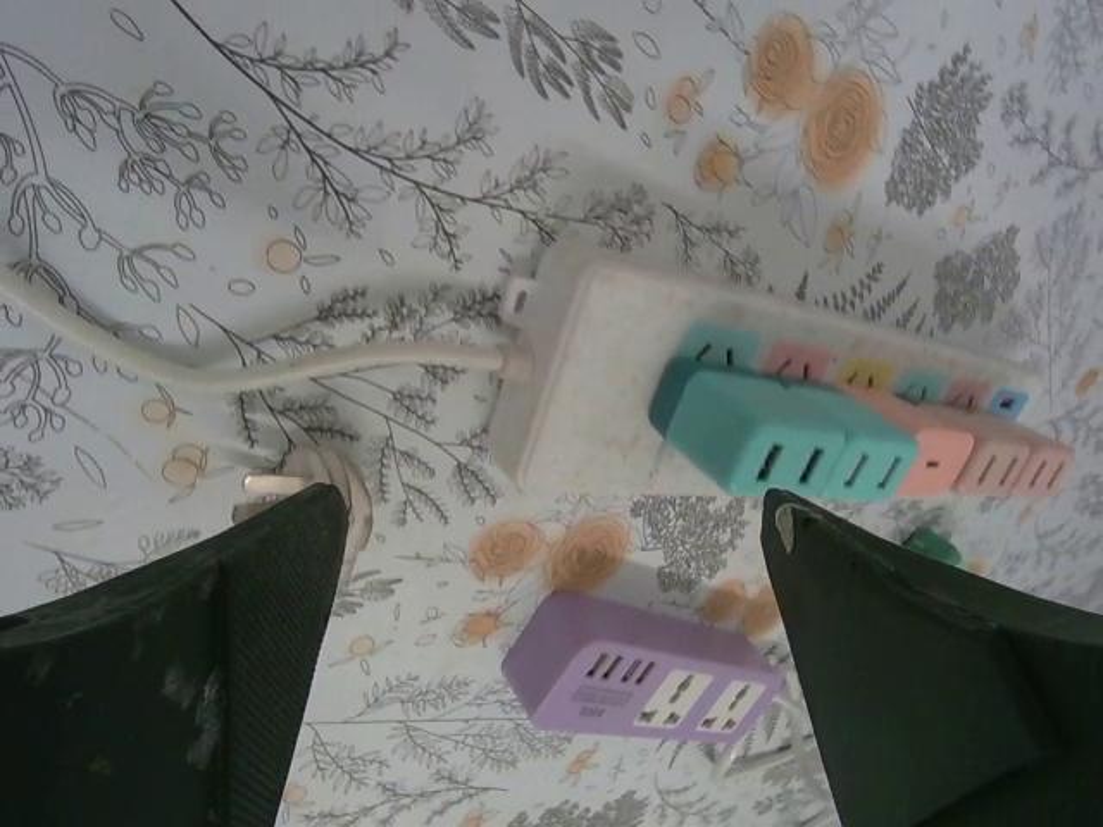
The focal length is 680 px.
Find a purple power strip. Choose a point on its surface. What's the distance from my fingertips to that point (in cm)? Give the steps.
Where the fingertips would meet: pixel (550, 500), depth: about 14.9 cm
Purple power strip: pixel (595, 664), depth: about 27.8 cm
Ahead = object depth - fingertip depth = 27.8 - 14.9 = 12.9 cm
Right of the fingertips: about 2.0 cm
Down from the fingertips: about 8.4 cm
Total distance = sqrt(ahead^2 + right^2 + down^2) = sqrt(12.9^2 + 2.0^2 + 8.4^2) = 15.5 cm
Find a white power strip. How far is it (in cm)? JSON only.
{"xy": [604, 323], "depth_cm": 20.1}
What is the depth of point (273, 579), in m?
0.11
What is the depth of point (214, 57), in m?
0.15
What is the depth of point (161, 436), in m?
0.19
